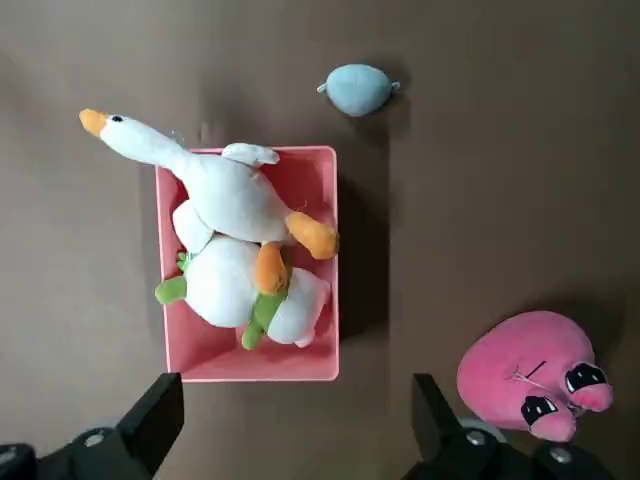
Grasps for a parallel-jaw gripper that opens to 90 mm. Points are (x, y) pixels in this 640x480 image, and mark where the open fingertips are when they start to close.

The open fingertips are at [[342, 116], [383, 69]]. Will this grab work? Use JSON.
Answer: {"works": true}

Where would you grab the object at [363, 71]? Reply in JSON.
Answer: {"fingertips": [[341, 63], [373, 116]]}

